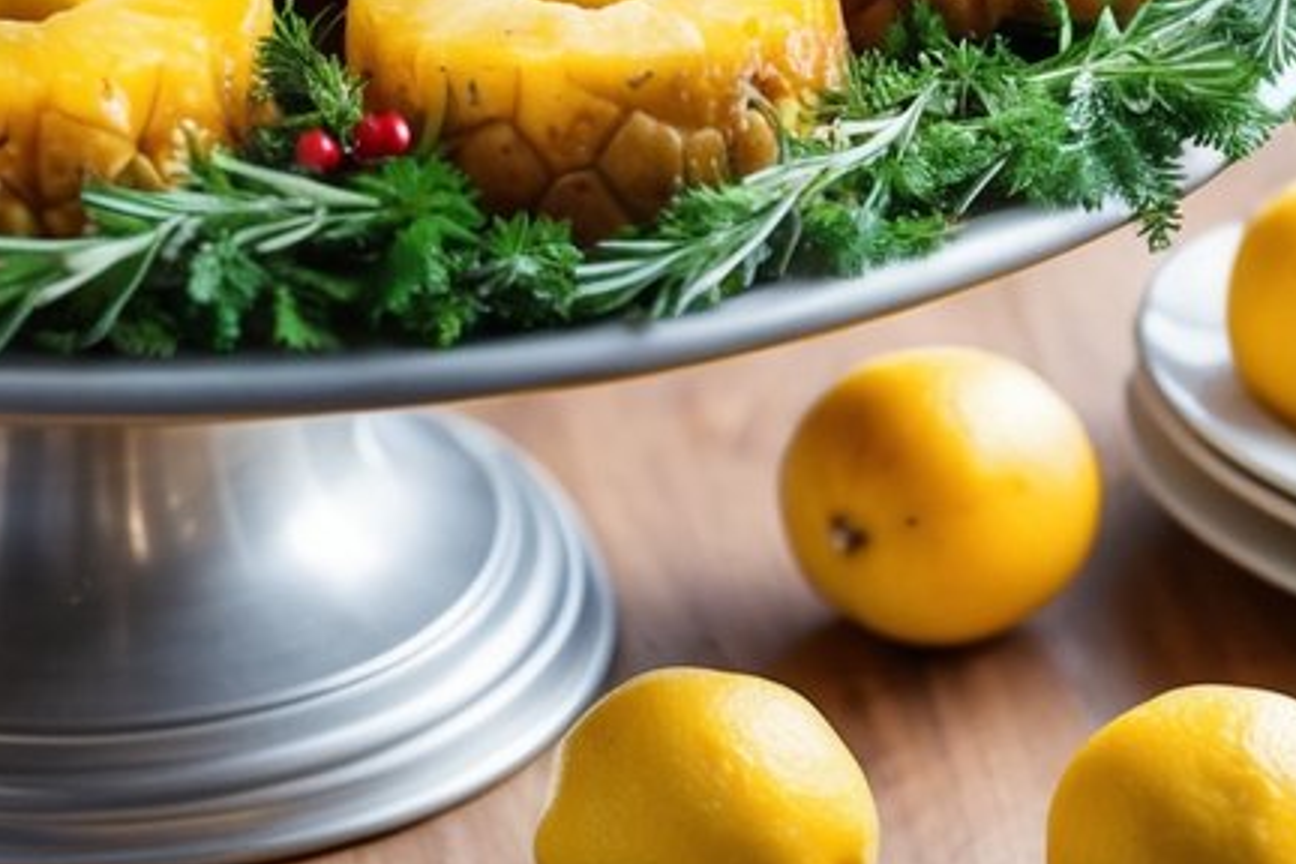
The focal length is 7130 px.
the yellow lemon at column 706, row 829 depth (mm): 1064
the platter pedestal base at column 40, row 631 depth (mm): 1151
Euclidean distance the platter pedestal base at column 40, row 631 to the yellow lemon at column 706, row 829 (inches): 5.2
